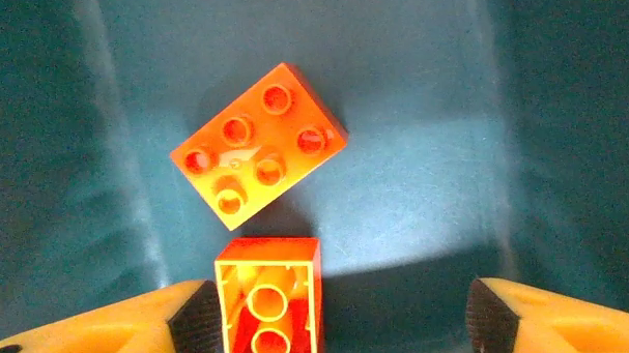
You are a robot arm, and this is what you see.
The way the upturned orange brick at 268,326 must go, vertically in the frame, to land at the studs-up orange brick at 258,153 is up.
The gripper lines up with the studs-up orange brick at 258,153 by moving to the left.
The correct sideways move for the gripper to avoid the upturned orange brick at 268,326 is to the right.
